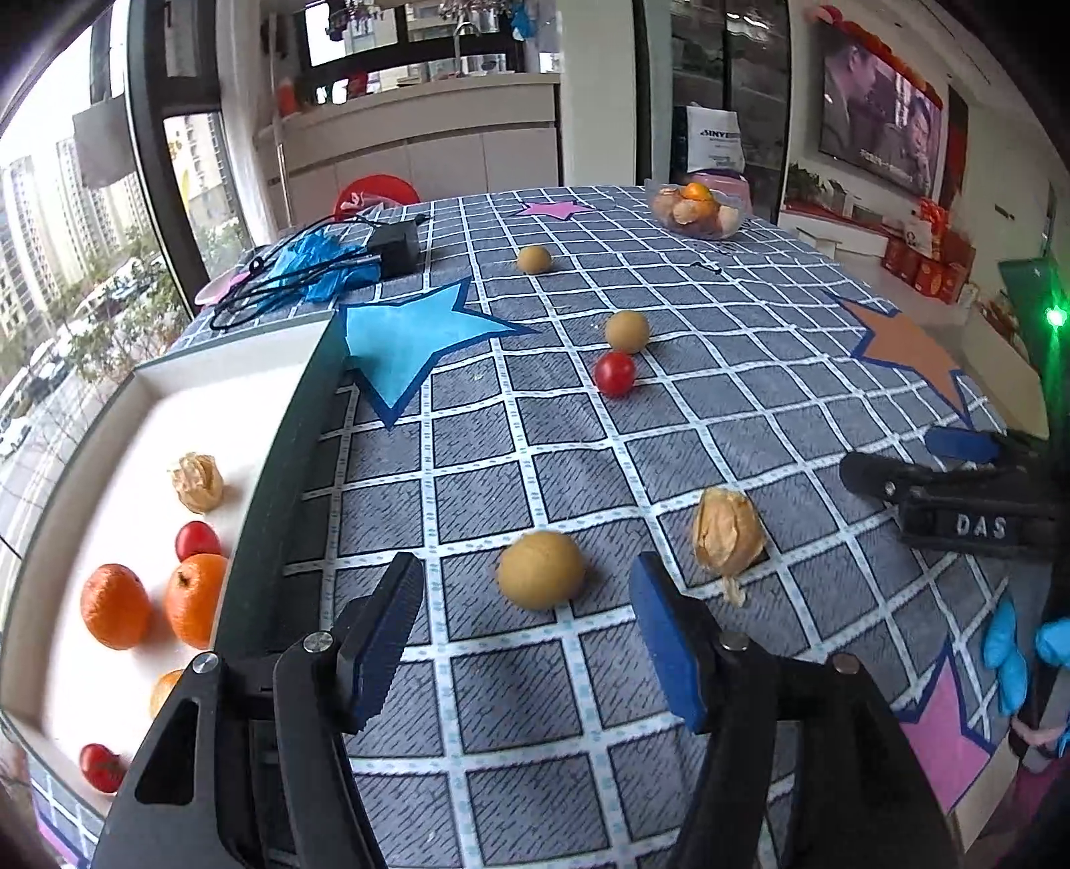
Question: I need the width of the cherry tomato at (614, 372). Tell me briefly.
Answer: Probably around 2.1 cm.

Question: Depth of the cherry tomato at (614, 372) from the viewer? Answer in a sentence.
Answer: I'd say 19.4 cm.

